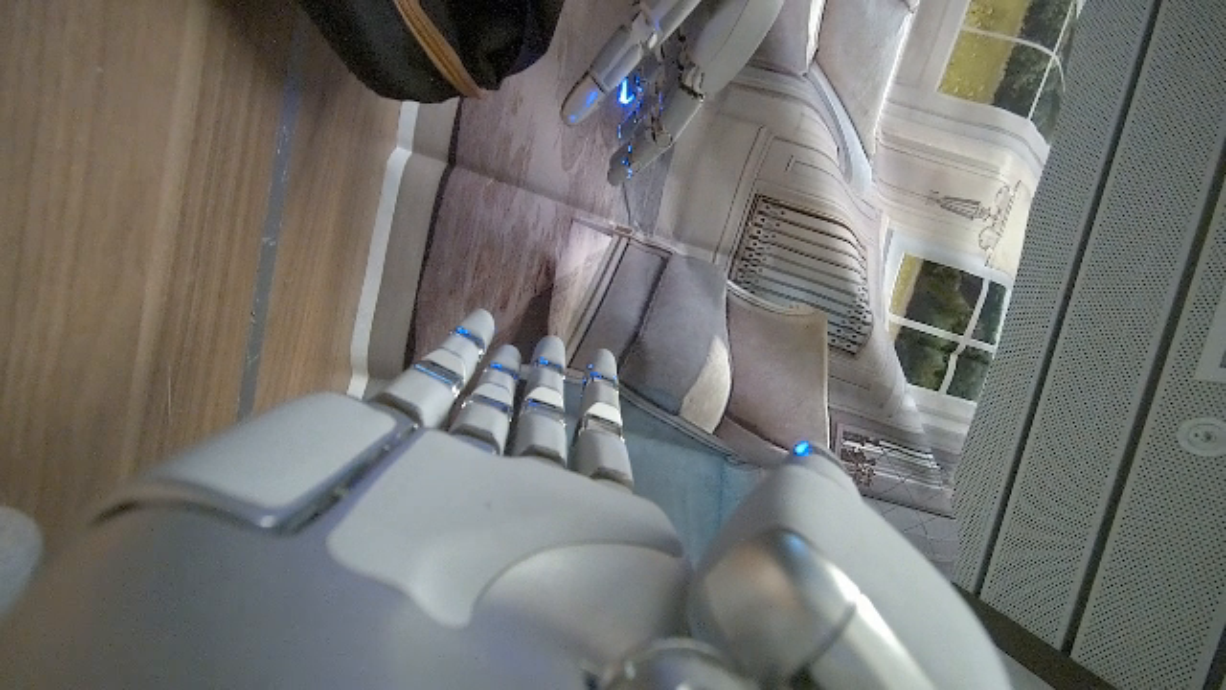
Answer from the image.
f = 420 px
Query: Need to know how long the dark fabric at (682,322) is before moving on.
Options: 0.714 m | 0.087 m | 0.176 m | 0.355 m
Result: 0.176 m
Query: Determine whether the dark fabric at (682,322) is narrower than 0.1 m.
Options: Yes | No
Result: Yes
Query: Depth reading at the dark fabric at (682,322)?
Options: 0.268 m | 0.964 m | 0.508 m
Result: 0.508 m
